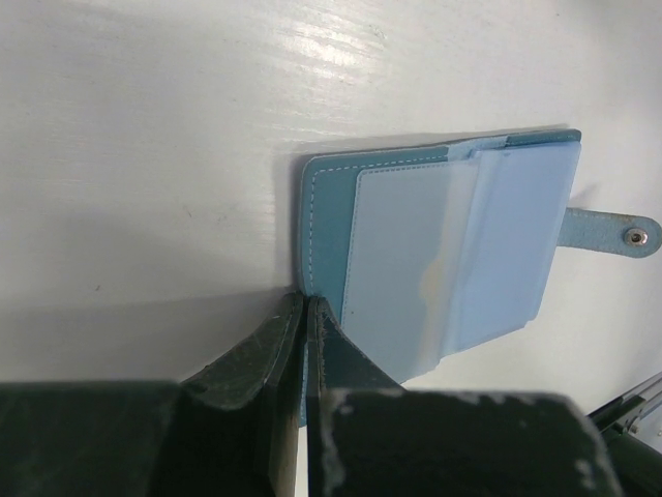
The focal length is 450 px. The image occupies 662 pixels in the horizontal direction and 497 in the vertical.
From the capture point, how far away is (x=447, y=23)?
5.96 inches

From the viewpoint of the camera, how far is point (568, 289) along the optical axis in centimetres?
28.7

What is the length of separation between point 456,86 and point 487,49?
2.0 centimetres

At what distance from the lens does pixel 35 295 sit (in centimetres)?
10.3

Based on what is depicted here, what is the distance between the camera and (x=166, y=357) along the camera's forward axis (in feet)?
0.426

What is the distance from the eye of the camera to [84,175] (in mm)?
101

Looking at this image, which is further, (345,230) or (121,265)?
(345,230)

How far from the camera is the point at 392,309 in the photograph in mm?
177

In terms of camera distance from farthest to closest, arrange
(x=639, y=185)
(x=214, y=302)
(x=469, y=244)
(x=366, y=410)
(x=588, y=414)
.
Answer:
(x=588, y=414) > (x=639, y=185) > (x=469, y=244) > (x=214, y=302) > (x=366, y=410)

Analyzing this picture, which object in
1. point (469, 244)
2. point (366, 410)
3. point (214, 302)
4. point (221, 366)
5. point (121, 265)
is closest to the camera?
point (366, 410)

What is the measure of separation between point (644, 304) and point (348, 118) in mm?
390

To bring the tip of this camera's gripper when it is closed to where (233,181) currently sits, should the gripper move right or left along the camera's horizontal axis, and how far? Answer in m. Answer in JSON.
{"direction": "left", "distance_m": 0.020}

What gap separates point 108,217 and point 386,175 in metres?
0.085

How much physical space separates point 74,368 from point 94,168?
5.3 centimetres

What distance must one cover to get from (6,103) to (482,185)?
15.8cm

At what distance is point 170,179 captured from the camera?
0.372ft

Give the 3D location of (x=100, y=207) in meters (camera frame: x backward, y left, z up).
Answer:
(-0.106, 0.055, 0.010)

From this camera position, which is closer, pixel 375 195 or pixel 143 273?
pixel 143 273

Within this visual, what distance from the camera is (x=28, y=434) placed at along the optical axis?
31mm

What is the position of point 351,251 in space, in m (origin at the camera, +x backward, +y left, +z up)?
(-0.153, -0.007, -0.001)

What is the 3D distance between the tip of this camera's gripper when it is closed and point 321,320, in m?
0.034

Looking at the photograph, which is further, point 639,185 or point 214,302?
point 639,185

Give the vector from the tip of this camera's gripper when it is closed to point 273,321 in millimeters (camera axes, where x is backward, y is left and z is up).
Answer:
(35, 7, 0)

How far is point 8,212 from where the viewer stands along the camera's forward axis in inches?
3.73

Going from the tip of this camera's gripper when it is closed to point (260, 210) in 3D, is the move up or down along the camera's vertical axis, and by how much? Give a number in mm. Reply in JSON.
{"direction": "up", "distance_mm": 29}

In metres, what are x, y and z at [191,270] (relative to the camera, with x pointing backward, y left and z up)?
(-0.126, 0.039, -0.006)

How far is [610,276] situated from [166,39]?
335 millimetres
